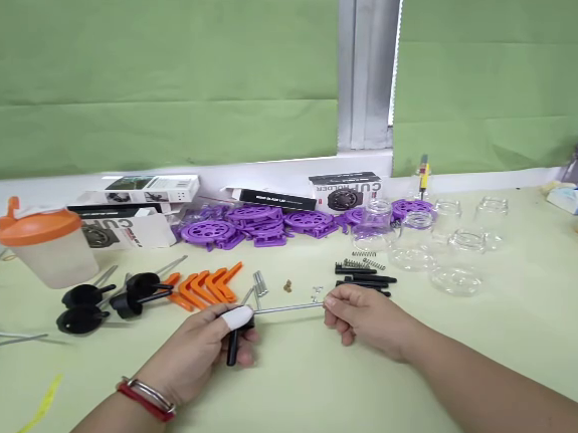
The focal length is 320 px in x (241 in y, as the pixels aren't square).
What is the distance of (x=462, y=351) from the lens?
297mm

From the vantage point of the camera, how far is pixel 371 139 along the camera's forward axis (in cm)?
73.7

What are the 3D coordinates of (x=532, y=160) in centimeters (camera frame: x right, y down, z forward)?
(60.7, -18.4, 72.7)

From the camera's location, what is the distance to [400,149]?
0.688 m

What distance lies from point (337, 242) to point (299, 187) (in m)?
0.185

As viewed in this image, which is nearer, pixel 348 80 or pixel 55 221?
pixel 55 221

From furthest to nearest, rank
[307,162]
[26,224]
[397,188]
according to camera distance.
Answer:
[397,188] > [307,162] > [26,224]

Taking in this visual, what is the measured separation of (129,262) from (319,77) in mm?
522

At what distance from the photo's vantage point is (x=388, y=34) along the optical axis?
58.9 cm

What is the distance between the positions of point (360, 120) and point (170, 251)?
537 millimetres

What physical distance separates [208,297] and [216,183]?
330mm

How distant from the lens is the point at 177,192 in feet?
1.969

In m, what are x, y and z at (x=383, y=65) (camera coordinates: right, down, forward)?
(0.199, -0.423, 0.631)

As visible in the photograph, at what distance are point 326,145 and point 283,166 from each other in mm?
102

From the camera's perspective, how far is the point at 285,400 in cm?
30.9

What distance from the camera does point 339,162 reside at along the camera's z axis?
65.9 centimetres

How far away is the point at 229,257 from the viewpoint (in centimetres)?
57.3

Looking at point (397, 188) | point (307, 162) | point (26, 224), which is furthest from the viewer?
point (397, 188)

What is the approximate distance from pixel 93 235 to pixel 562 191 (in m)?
0.971

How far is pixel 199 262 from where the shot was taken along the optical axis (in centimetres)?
56.4

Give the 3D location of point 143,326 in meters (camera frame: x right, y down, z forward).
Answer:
(-0.181, 0.183, 0.446)

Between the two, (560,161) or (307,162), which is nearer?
(307,162)
